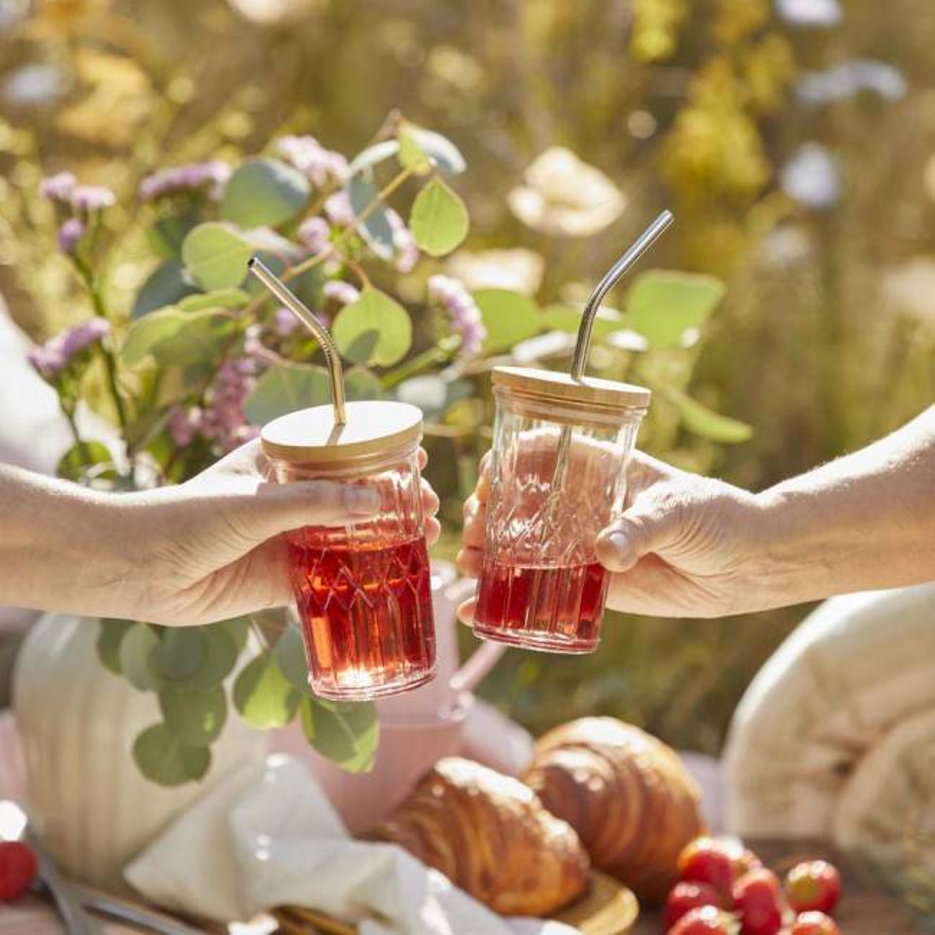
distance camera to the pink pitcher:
1.5 meters
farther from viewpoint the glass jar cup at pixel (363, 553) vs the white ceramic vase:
the white ceramic vase
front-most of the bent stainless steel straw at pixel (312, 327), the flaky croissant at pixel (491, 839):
the bent stainless steel straw
